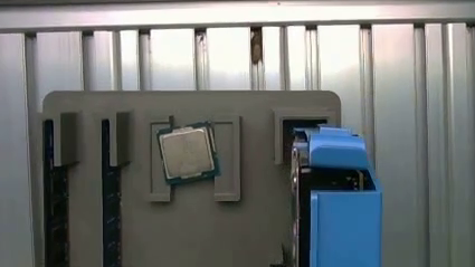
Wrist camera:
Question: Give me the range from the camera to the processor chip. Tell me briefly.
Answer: The depth is 0.299 metres.

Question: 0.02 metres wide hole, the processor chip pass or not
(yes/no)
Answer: no

